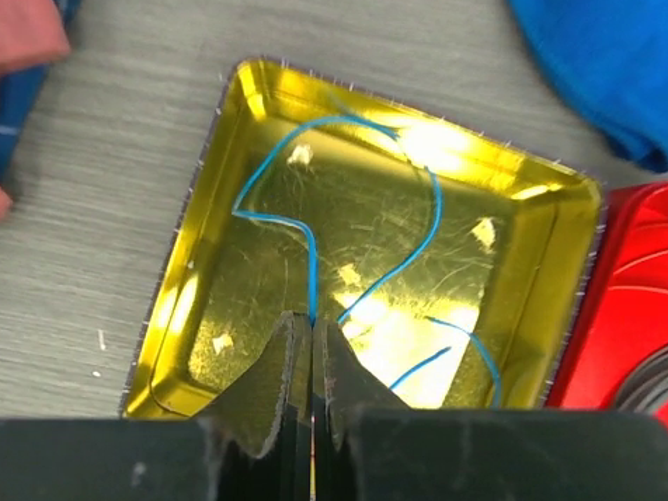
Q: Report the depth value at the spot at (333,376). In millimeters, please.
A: 96 millimeters.
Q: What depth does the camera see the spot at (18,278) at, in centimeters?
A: 27.2 centimeters.
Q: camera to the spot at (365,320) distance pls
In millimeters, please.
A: 279 millimeters.
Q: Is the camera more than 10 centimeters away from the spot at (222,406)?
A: No.
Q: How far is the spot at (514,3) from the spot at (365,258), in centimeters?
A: 14.5 centimeters.
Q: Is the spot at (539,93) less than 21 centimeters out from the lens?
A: No.
